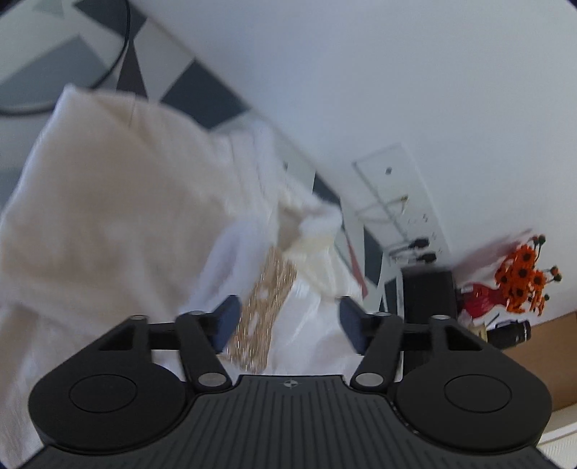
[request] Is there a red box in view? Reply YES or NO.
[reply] NO.
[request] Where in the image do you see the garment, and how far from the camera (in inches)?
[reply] <108, 217>, 6.1 in
